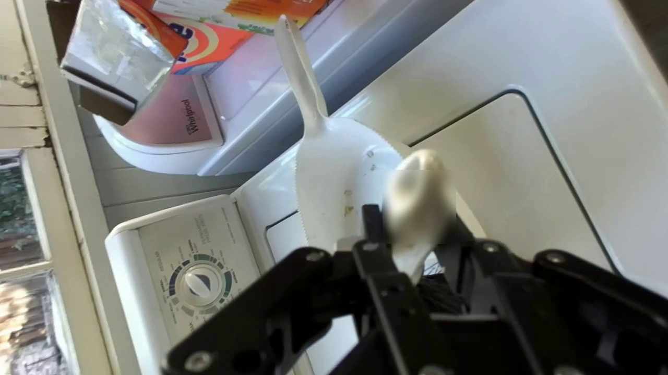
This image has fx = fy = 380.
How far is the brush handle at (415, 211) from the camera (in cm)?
14.9
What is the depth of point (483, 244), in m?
0.129
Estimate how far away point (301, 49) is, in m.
0.415
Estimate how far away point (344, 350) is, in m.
0.524
